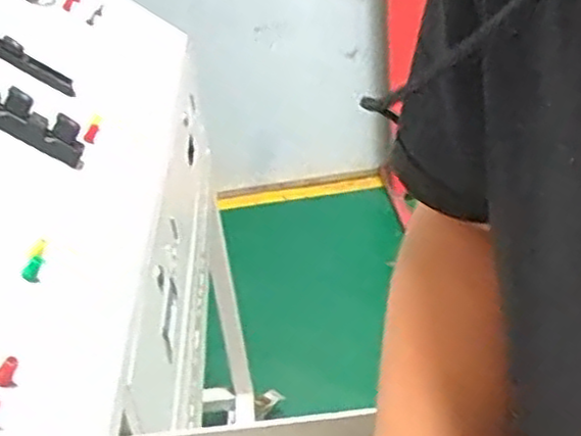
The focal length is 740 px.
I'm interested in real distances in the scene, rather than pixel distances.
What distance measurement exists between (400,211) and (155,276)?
2142mm

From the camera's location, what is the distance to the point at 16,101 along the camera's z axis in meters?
0.74

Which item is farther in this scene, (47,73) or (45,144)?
(47,73)

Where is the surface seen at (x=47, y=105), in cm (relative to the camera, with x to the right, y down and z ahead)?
(-27.4, -12.7, 83.2)

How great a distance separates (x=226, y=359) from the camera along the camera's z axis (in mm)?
1803

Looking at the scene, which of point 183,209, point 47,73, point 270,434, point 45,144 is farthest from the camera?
point 183,209

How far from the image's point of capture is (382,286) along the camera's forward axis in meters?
2.93

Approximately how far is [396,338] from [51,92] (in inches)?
24.96

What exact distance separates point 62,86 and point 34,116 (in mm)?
173

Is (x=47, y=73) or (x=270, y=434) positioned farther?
(x=47, y=73)

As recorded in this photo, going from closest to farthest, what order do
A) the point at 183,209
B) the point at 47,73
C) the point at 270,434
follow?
the point at 270,434 < the point at 47,73 < the point at 183,209

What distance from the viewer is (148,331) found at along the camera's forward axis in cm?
75.3

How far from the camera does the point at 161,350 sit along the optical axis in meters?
0.79

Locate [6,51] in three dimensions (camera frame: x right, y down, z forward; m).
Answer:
(-0.331, -0.194, 0.859)

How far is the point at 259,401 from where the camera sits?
188.3cm

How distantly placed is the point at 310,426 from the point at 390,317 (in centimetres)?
19.2

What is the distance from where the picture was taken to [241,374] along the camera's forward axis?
1.83 meters

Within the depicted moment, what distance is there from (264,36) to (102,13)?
3.240 feet

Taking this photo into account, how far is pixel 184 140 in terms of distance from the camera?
1.18m

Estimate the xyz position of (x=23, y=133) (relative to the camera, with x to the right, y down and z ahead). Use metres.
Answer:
(-0.279, -0.089, 0.769)

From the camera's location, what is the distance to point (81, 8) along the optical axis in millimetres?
1171

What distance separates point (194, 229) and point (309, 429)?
0.65 meters
